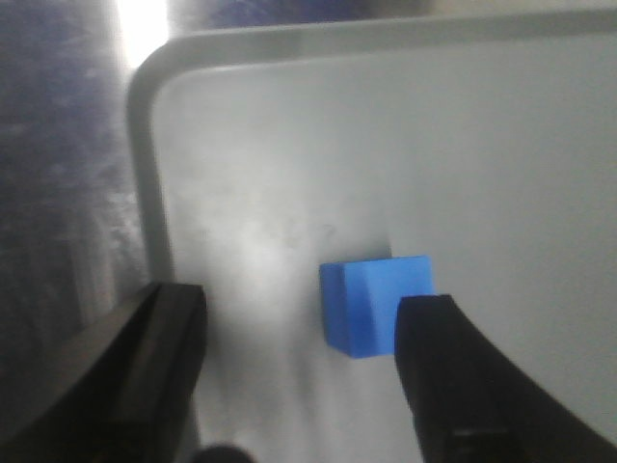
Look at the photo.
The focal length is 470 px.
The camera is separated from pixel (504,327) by 23.9 cm.
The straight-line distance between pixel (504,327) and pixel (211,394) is 14.6 cm.
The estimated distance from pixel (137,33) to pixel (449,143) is 15.5 cm.
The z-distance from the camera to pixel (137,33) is 21.3 cm.
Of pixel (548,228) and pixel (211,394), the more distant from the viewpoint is pixel (548,228).
